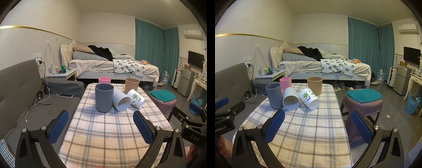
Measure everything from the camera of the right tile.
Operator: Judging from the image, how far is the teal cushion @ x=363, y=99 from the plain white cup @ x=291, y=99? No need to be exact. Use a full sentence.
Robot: Between the teal cushion @ x=363, y=99 and the plain white cup @ x=291, y=99, the distance is 17 inches.
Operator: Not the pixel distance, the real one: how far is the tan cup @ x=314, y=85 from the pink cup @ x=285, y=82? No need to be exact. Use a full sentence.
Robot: The estimated distance from the pink cup @ x=285, y=82 to the tan cup @ x=314, y=85 is 6 inches.
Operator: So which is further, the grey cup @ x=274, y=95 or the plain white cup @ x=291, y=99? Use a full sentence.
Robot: Between the grey cup @ x=274, y=95 and the plain white cup @ x=291, y=99, the more distant from the lens is the plain white cup.
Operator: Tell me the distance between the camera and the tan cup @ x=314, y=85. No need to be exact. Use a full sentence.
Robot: The distance between the lens and the tan cup @ x=314, y=85 is 16 inches.
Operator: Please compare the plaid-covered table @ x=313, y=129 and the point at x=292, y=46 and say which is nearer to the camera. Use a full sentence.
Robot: The plaid-covered table @ x=313, y=129 and the point at x=292, y=46 differ in depth, and the closer of them is the plaid-covered table @ x=313, y=129.
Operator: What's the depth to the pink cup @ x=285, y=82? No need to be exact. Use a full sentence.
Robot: The range from the camera to the pink cup @ x=285, y=82 is 15 inches.
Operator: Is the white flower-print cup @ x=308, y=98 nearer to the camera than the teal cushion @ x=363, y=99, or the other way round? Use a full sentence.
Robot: Weighing the teal cushion @ x=363, y=99 against the white flower-print cup @ x=308, y=98 for camera distance, the nearer is the white flower-print cup.
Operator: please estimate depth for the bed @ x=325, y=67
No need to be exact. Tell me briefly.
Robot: The depth at the bed @ x=325, y=67 is 57 inches.
